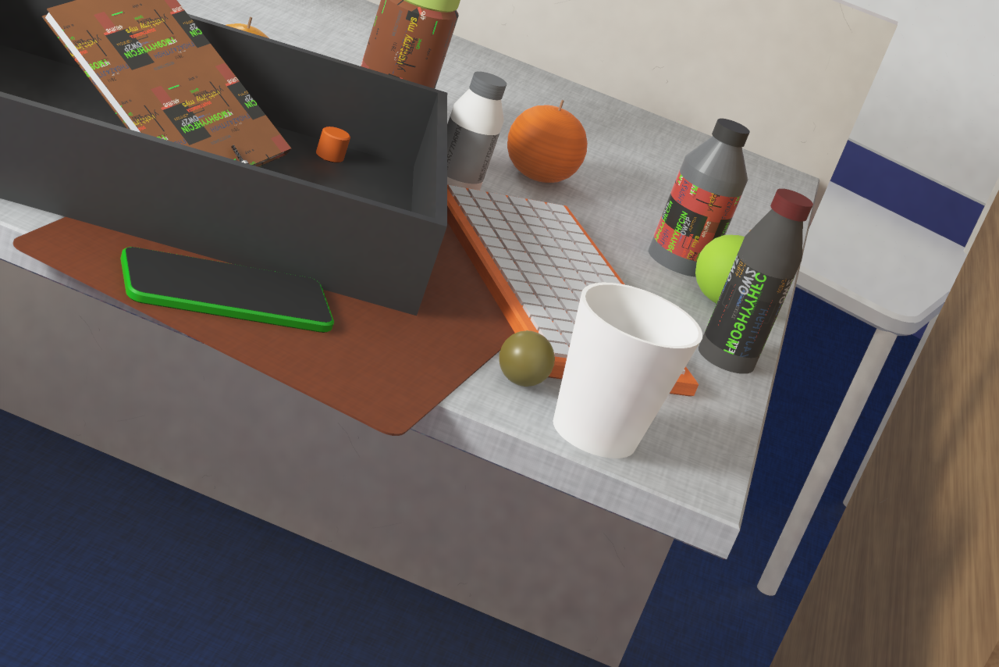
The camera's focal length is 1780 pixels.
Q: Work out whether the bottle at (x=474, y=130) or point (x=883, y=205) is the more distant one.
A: The more distant is point (x=883, y=205).
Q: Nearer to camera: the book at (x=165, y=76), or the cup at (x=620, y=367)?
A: The cup is nearer the lens.
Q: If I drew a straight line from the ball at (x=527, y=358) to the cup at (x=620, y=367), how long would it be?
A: It's about 0.09 metres.
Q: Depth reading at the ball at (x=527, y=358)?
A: It's roughly 1.25 metres from the lens.
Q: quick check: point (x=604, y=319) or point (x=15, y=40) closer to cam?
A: I'd say point (x=604, y=319).
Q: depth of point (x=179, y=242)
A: Point (x=179, y=242) sits about 1.29 metres away.
